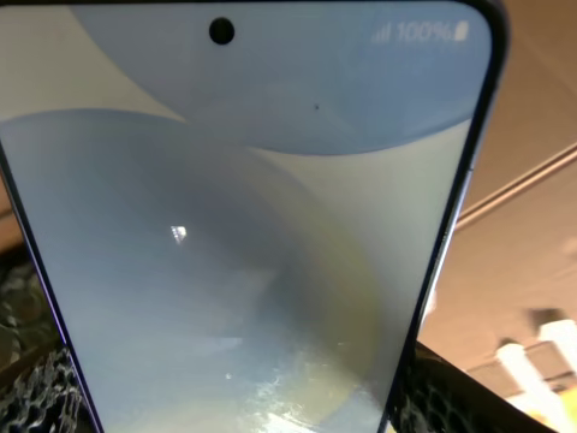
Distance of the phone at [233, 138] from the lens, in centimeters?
6.2cm

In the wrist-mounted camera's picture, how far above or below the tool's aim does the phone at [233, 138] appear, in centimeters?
Up by 5.6cm

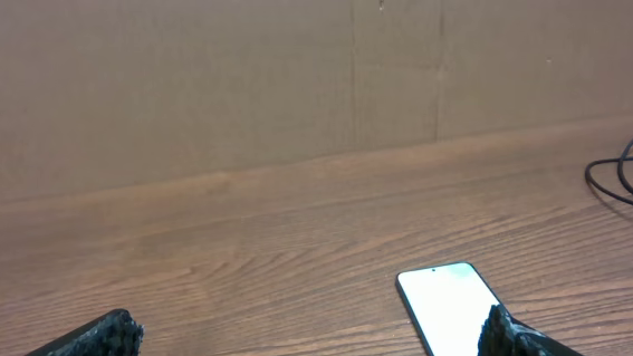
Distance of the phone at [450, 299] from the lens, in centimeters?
31.8cm

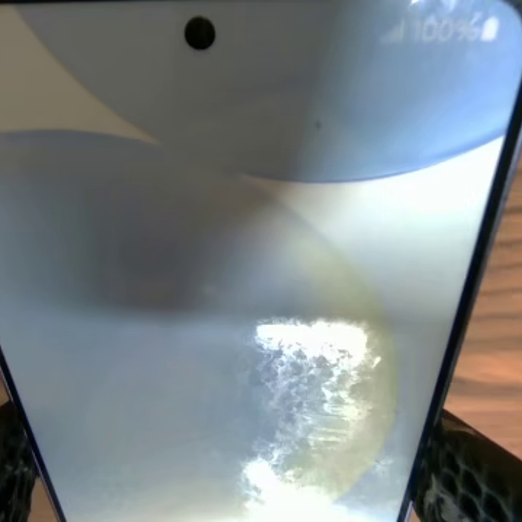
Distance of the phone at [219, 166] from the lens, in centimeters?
6.1cm

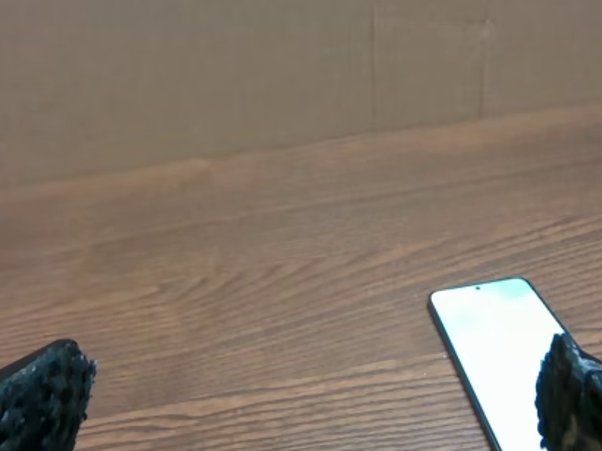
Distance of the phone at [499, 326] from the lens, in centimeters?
31.8cm

